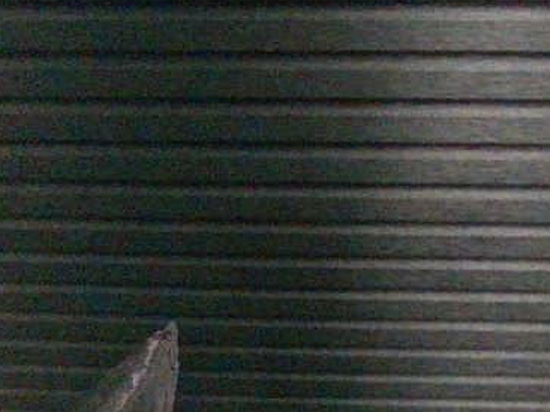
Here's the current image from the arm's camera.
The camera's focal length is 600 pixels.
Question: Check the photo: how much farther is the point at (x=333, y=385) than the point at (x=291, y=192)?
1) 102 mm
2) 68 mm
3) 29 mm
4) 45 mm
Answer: 2

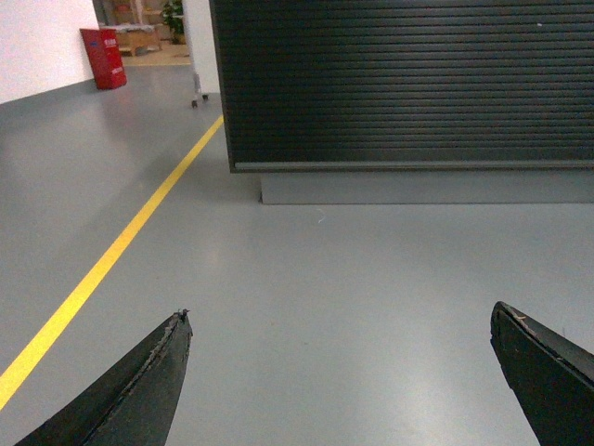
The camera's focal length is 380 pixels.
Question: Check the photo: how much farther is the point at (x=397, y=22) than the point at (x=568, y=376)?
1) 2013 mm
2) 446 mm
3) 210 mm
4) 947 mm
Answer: 4

